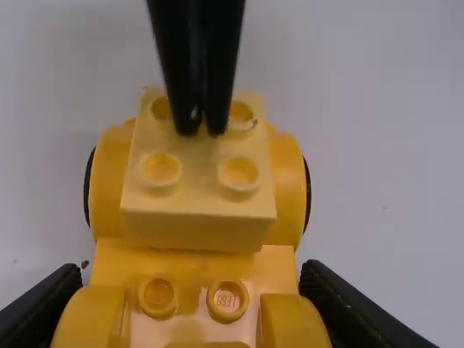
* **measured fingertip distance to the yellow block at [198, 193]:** 0.03 m
